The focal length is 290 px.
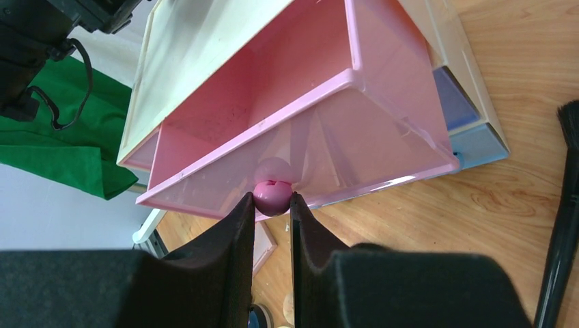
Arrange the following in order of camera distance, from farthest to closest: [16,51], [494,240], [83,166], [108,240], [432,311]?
1. [108,240]
2. [83,166]
3. [494,240]
4. [16,51]
5. [432,311]

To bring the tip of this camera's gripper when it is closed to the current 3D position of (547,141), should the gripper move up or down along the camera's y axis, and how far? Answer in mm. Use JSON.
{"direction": "up", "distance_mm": 36}

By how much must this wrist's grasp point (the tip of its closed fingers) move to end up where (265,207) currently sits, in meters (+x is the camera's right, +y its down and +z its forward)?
(-0.003, -0.001, -0.028)

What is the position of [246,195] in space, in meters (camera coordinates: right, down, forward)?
(-0.018, 0.015, 0.132)

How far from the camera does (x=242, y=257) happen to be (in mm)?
71

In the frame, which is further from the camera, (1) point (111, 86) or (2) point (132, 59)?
(1) point (111, 86)

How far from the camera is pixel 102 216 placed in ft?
2.488

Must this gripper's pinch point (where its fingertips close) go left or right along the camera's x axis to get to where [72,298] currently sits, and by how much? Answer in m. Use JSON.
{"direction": "left", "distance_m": 0.016}

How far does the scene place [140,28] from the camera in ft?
1.385

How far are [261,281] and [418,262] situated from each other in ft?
0.179

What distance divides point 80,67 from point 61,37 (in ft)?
1.215

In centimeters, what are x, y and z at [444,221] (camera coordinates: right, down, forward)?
(14.9, 5.6, 27.5)

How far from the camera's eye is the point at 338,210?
0.366 metres

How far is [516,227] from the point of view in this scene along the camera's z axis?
0.236 meters

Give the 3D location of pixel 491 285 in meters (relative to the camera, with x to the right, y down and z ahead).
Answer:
(0.023, 0.014, 0.032)

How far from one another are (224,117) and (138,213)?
723mm

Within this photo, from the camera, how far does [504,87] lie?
0.267m

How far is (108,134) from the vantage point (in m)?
0.515

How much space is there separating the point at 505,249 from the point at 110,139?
576 millimetres

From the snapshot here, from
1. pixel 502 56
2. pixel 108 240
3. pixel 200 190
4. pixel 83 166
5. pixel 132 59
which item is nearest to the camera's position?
pixel 200 190

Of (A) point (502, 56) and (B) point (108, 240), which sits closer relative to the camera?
(A) point (502, 56)

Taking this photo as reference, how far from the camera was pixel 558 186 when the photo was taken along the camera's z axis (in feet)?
0.735

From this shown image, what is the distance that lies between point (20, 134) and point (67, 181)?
91mm

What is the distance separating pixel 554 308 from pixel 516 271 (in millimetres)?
30

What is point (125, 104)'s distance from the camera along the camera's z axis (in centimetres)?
56.3

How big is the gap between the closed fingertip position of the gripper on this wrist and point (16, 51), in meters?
0.197

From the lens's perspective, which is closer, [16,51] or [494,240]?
[16,51]
